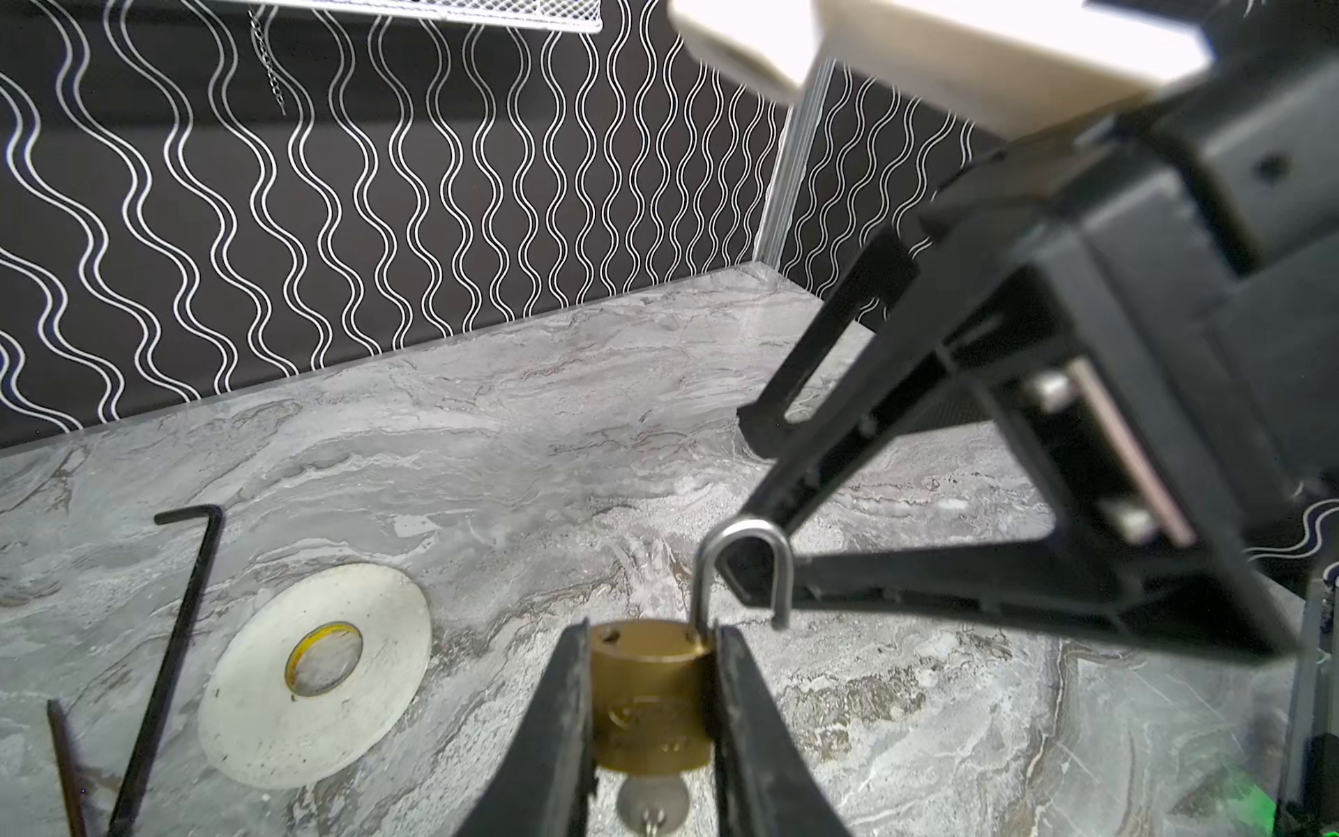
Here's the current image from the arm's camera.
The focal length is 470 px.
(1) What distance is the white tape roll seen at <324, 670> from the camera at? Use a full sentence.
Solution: The white tape roll seen at <324, 670> lies at roughly 293 millimeters from the camera.
